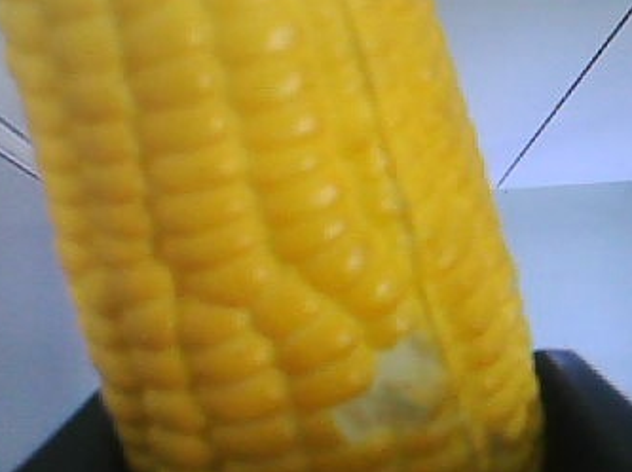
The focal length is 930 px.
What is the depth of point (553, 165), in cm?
93.8
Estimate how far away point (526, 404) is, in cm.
10.0
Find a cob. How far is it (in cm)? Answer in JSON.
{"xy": [293, 279], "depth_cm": 8.3}
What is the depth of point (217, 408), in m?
0.084
